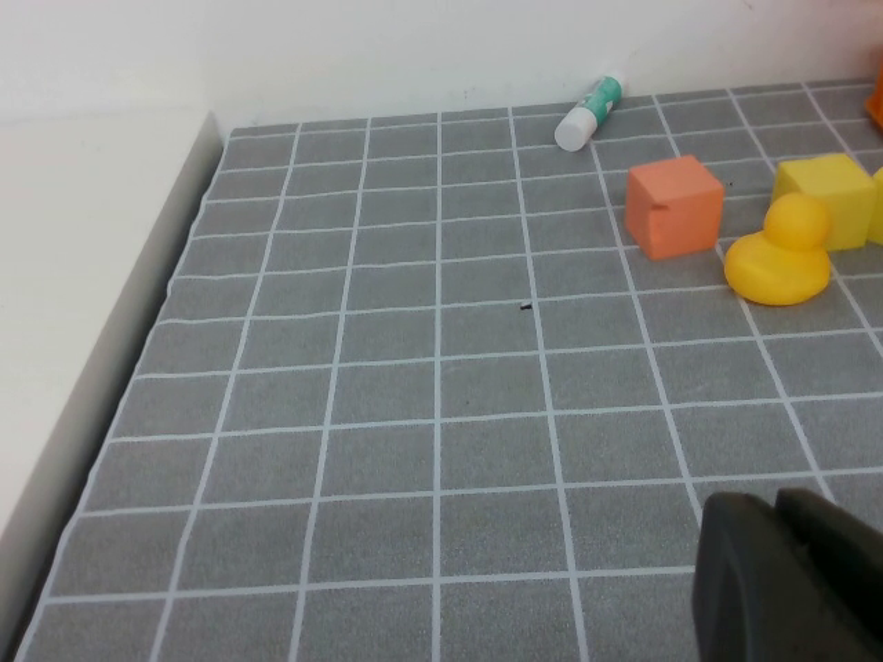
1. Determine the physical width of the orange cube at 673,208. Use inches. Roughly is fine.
Around 2 in, I'd say.
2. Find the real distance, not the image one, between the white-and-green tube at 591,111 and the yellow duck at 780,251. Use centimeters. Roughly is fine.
Looks like 21 cm.
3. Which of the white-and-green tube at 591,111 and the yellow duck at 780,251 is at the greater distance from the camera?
It would be the white-and-green tube.
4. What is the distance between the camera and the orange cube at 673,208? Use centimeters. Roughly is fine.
Maybe 44 cm.
